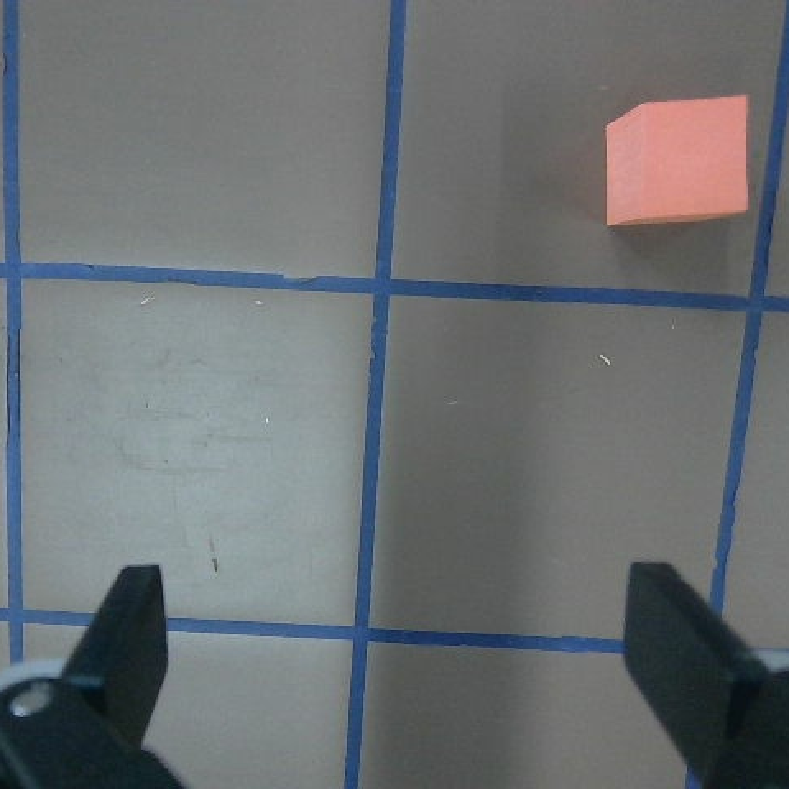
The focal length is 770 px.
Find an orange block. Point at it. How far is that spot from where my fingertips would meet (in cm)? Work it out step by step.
Where the fingertips would meet: pixel (394, 578), depth ≈ 15.9 cm
Orange block: pixel (674, 152), depth ≈ 42.3 cm
Forward = object depth - fingertip depth = 42.3 - 15.9 = 26.4 cm
Right of the fingertips ≈ 17.4 cm
Down from the fingertips ≈ -17.1 cm
Distance = sqrt(forward^2 + right^2 + down^2) = sqrt(26.4^2 + 17.4^2 + (-17.1)^2) = 35.9 cm
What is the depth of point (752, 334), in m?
0.499
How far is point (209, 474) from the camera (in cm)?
51.7
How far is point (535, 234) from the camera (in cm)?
49.2
